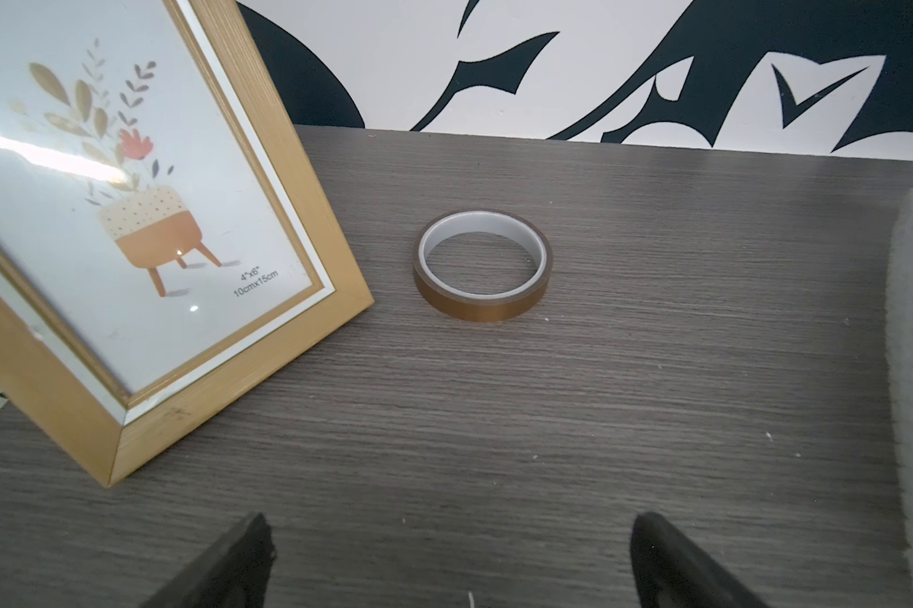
To reach the tape roll at column 473, row 307, the hand has to go right.
